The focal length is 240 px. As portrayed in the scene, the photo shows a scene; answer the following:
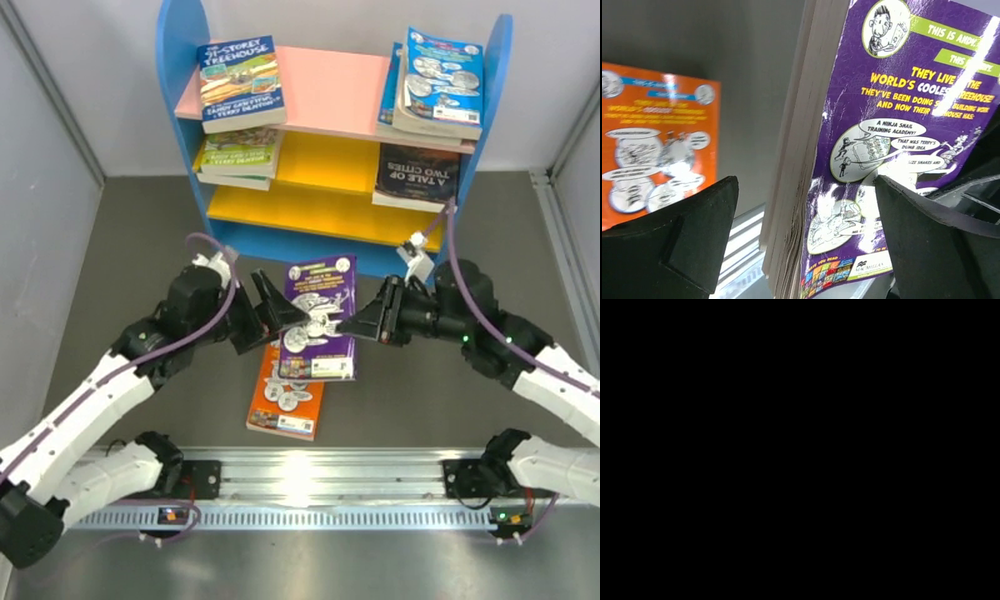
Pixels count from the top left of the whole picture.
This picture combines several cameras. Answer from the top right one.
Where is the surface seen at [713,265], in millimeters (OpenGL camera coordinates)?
(-42, -53, -111)

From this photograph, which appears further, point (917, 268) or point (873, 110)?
point (873, 110)

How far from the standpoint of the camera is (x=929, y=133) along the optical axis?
14.7 cm

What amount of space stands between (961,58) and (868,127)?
0.202 ft

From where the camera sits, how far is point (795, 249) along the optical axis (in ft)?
0.459

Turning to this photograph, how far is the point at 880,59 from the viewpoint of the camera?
0.368 ft

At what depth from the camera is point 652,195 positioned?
0.828ft

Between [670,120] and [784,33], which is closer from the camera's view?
[670,120]

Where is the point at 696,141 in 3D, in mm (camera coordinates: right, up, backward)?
(-126, 10, -281)

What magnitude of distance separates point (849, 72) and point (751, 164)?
11.64 inches

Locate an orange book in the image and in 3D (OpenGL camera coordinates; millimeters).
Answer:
(652, 143), at (-154, 6, -244)

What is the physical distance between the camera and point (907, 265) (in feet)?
0.331

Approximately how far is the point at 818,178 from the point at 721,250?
0.061m

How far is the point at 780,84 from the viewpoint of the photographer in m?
0.399

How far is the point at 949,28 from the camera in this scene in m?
0.117

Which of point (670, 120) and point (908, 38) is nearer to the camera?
point (908, 38)

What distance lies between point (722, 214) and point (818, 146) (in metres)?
0.059

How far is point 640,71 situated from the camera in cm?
22.6
